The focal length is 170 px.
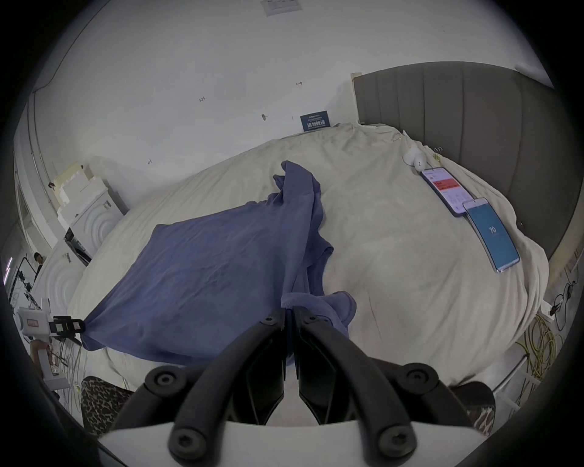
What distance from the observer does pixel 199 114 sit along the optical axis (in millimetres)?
845

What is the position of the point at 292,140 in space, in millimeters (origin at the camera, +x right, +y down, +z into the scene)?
(1, -500, 838)

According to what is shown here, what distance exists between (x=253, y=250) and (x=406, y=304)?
24.4 cm

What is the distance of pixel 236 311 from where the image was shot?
0.715 feet

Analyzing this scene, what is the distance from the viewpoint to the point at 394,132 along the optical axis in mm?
479

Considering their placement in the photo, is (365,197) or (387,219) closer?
(387,219)

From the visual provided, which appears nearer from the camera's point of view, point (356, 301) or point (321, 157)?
point (356, 301)

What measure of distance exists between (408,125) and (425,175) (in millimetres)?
276

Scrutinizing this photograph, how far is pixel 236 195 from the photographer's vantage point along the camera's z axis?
48.8 centimetres

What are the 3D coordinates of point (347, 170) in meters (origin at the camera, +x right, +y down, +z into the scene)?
(0.143, -0.165, 0.412)

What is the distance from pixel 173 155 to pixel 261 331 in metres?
1.414

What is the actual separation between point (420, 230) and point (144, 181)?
1.769 m

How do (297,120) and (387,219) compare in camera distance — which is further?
(297,120)

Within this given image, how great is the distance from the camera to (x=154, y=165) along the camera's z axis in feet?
3.345

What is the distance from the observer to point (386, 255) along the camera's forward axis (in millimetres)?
225

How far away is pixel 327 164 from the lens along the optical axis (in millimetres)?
470

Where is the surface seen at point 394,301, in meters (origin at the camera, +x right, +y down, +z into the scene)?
(0.124, 0.083, 0.178)

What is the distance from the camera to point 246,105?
2.810 ft

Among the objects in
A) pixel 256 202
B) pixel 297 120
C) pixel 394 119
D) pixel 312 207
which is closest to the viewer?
pixel 312 207

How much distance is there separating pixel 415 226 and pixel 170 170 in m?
1.497

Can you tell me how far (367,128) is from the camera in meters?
0.620

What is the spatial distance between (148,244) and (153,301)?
0.284m

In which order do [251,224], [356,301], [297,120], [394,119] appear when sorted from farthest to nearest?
[297,120] > [394,119] > [251,224] > [356,301]
